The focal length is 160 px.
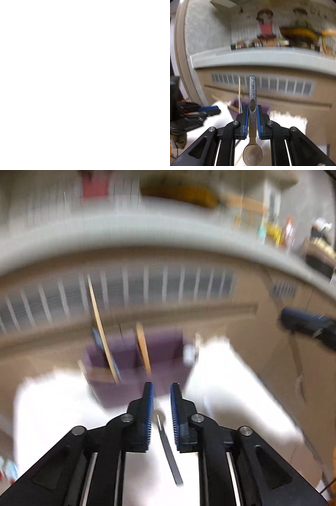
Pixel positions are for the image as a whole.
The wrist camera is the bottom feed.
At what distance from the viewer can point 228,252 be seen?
0.303 metres

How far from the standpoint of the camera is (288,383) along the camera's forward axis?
29.45 inches

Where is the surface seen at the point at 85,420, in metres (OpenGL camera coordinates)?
(-0.157, -0.156, -0.243)

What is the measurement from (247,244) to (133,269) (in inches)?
10.11

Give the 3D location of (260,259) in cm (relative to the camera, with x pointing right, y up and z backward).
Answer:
(26.2, 22.0, -35.2)

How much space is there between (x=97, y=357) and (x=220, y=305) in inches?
12.48

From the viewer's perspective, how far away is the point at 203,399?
317 millimetres

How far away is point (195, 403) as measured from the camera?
30.7 cm

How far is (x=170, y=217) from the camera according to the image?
195mm

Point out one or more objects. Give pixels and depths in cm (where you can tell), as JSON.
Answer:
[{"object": "purple organizer box", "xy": [134, 371]}, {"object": "vent grille", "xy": [107, 294], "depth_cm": 25.6}, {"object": "metal utensil", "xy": [168, 446], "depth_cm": 23.1}, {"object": "white table", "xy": [56, 402], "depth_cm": 25.4}, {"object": "grey ledge", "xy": [134, 234], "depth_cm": 19.3}]

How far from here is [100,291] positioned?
0.808 feet

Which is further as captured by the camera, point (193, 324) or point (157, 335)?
point (193, 324)

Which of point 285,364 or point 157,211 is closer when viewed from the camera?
point 157,211

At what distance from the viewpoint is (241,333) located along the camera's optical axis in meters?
0.521

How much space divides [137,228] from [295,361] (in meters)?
0.964

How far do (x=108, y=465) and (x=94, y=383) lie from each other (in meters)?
0.180

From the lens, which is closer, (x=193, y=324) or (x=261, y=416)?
(x=261, y=416)

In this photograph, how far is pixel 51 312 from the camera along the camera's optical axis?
222 mm
